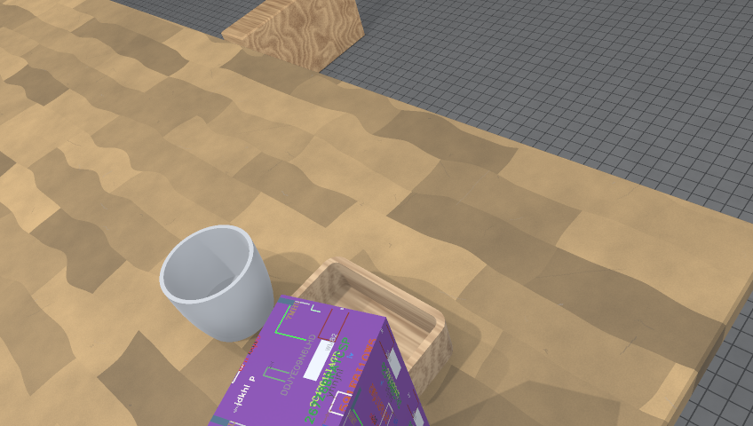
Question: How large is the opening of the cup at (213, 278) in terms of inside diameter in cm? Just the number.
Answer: 6.1

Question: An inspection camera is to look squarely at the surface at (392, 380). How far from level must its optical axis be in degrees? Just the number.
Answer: 0

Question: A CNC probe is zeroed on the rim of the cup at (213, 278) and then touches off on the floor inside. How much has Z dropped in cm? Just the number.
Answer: 4.9

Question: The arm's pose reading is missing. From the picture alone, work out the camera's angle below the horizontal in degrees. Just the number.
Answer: 45

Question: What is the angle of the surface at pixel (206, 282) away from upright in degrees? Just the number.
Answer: 10

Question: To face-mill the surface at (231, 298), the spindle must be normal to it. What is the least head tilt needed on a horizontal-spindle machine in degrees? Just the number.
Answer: 1

